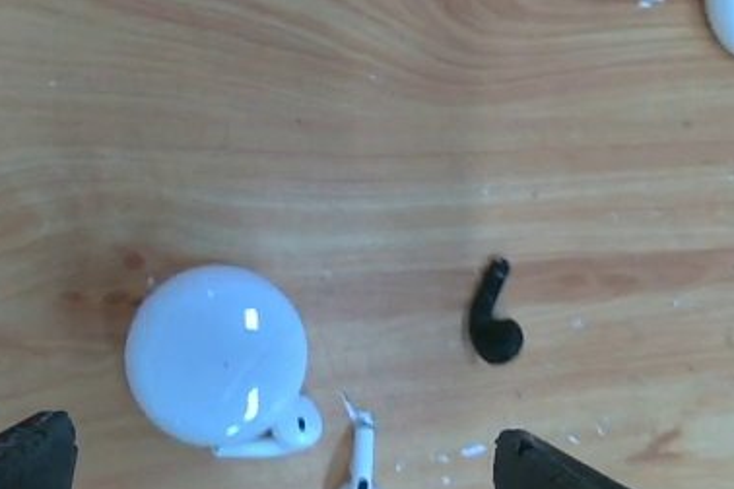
Question: If this photo were printed across a two-page spread, which page would the black earbud at (496, 338) be on, left or right?
[A] right
[B] left
Answer: [A]

Question: From the viewpoint of someone looking back toward the camera, is the white earbud at (298, 427) right of the black earbud at (496, 338)?
[A] no
[B] yes
Answer: [B]

Question: With y measured upward from the image's bottom edge, is the y of the white earbud at (298, 427) greater than the y of the black earbud at (496, 338)?
[A] no
[B] yes
Answer: [A]

